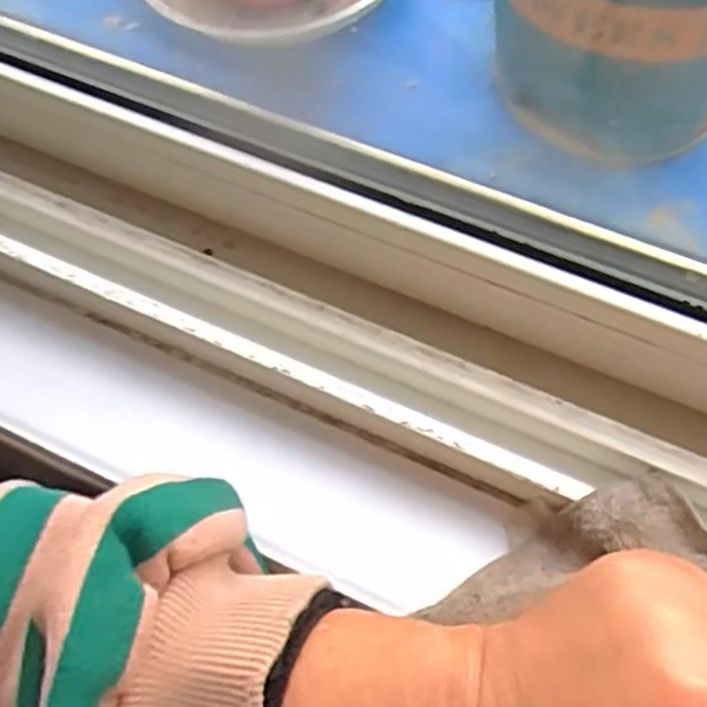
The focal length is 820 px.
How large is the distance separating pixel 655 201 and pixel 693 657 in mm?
225

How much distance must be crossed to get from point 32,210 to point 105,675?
21.2 centimetres

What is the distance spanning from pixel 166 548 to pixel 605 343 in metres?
0.169

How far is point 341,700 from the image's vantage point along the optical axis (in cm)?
26.1

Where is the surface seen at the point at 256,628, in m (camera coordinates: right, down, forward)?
(-0.028, 0.083, 0.273)

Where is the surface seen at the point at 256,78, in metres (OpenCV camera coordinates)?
(-0.049, -0.143, 0.420)

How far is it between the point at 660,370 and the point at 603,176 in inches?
4.72

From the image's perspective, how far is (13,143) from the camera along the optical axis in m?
0.411

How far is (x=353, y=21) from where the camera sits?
424 mm

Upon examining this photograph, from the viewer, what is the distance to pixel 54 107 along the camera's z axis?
35.4 cm

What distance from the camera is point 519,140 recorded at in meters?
0.393

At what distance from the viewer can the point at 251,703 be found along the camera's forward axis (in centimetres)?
25.9

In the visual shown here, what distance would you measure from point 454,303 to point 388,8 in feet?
0.621

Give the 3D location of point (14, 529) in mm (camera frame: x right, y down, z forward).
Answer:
(-112, 57, 306)

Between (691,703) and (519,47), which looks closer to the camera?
(691,703)

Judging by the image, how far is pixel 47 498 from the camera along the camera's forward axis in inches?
12.59

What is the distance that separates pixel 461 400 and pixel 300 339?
73 mm

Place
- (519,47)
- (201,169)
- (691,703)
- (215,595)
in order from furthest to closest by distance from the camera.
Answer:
(519,47) > (201,169) > (215,595) > (691,703)

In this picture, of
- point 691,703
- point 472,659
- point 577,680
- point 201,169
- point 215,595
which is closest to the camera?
point 691,703

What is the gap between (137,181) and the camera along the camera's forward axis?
380mm

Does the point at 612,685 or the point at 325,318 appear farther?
the point at 325,318

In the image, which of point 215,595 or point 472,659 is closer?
point 472,659

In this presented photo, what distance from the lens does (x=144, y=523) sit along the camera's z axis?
284 millimetres
